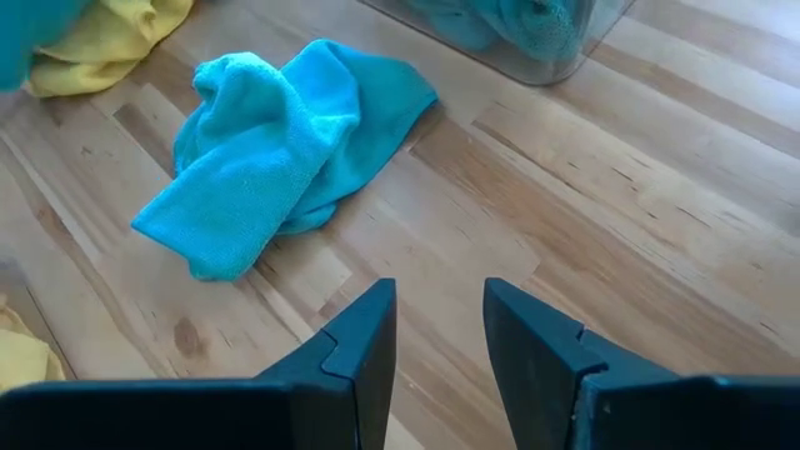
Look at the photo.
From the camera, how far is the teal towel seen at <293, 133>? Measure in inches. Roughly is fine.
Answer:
about 10 inches
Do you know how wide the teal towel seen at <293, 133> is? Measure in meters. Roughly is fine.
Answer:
about 0.19 meters
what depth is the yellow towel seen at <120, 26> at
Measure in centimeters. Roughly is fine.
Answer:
about 37 centimeters
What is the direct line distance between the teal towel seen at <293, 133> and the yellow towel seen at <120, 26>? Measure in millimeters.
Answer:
about 255 millimeters
